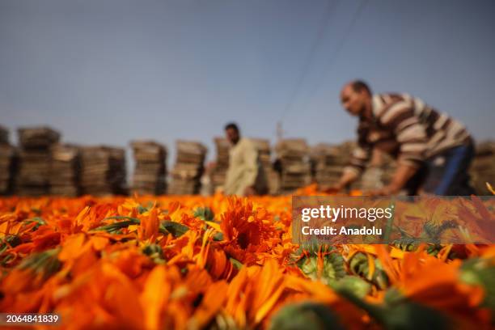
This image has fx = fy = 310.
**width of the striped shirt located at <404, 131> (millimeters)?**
449

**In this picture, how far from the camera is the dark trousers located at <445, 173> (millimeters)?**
1983

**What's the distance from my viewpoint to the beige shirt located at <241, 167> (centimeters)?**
300.9

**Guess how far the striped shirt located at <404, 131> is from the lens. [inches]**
76.8

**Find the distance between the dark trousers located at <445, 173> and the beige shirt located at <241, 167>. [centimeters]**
166.2

